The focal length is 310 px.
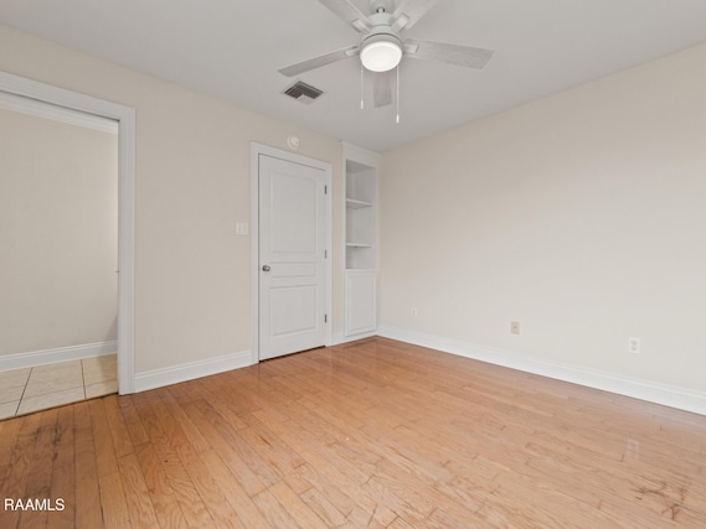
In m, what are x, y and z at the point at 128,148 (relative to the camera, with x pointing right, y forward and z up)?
(-1.68, 2.28, 0.87)

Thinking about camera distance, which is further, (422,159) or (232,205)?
(422,159)

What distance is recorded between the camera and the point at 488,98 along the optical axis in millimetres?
2714

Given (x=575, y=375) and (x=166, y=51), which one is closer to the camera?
(x=166, y=51)

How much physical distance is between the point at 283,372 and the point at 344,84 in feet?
8.24

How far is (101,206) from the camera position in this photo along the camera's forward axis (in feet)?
10.9

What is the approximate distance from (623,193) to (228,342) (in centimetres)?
347

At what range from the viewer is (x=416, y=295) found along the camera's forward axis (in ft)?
12.2

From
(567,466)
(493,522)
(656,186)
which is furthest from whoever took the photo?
(656,186)

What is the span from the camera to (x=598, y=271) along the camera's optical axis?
2447 mm

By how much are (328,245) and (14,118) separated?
315 cm

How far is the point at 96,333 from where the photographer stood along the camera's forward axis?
3.29 meters

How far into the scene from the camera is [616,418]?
1975 millimetres

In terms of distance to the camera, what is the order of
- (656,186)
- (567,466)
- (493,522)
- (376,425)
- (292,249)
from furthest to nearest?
(292,249) → (656,186) → (376,425) → (567,466) → (493,522)

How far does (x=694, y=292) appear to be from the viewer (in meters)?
2.09

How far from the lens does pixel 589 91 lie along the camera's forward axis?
247 centimetres

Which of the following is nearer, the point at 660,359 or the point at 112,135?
the point at 660,359

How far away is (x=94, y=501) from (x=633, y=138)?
3849 millimetres

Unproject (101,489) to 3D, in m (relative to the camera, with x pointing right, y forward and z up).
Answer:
(-1.10, 1.33, -0.98)

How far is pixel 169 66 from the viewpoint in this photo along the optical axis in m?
2.27

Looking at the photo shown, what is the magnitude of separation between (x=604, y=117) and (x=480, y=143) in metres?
0.99

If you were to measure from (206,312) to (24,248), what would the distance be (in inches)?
76.5

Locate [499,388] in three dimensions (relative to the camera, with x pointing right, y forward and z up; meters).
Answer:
(1.16, 2.43, -0.98)
